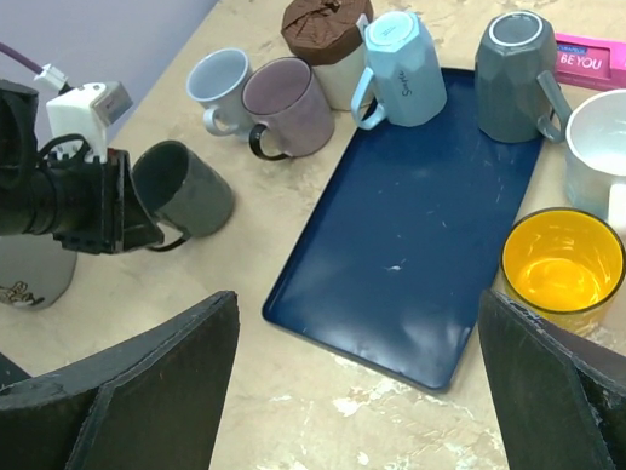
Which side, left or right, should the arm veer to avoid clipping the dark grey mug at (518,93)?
Left.
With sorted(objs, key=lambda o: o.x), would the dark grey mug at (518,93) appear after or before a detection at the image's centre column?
After.
